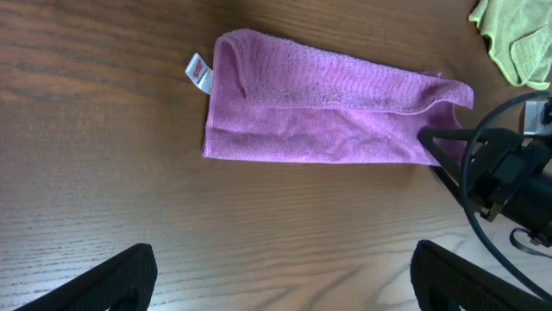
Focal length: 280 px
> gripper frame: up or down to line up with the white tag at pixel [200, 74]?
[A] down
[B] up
B
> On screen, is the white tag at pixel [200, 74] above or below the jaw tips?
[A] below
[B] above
B
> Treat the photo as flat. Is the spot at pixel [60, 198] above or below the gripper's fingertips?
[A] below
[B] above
B
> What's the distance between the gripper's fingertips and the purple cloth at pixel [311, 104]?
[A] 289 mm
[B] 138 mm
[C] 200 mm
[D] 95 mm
C
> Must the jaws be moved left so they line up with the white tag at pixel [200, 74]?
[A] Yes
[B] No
A
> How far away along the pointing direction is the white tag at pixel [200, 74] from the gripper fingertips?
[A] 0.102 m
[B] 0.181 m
B
